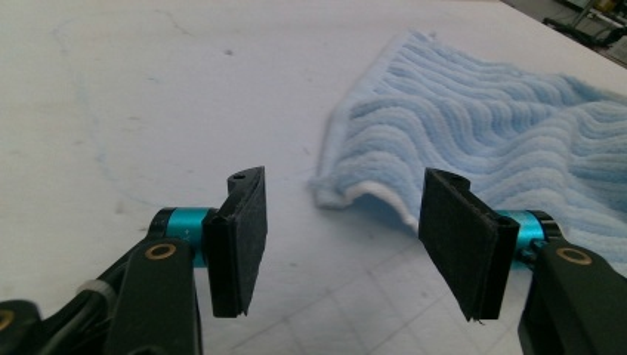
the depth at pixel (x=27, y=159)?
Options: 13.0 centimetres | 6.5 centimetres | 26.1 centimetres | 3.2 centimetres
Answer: 13.0 centimetres
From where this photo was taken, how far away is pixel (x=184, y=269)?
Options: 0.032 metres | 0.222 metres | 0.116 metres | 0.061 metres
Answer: 0.061 metres
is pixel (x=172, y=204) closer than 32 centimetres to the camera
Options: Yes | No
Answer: Yes
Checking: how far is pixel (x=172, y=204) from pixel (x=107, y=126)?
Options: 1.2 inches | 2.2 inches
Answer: 2.2 inches
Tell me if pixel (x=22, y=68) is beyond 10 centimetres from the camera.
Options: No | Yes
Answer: Yes
